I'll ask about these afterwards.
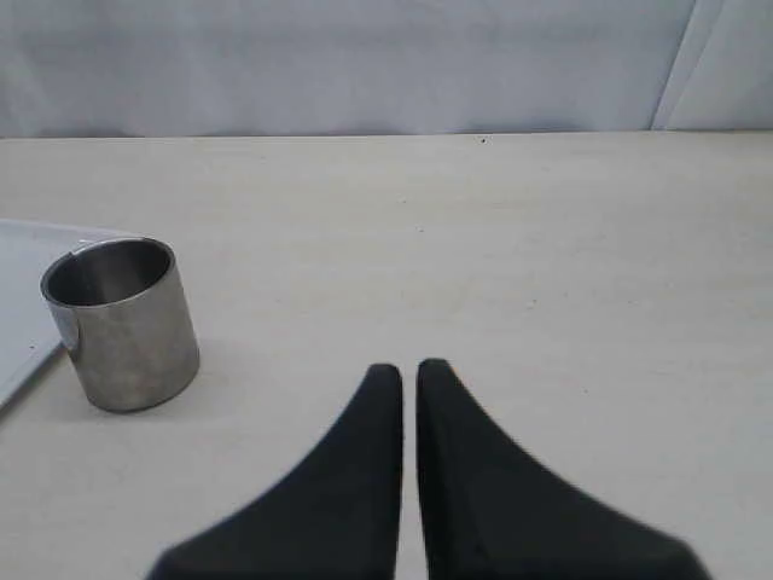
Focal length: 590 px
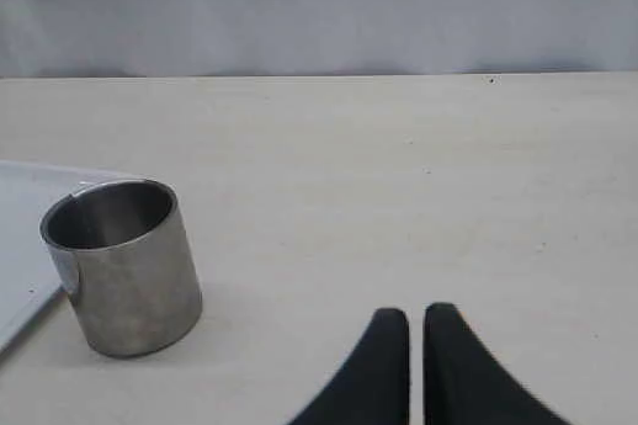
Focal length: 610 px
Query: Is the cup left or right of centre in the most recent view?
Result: left
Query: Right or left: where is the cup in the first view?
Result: left
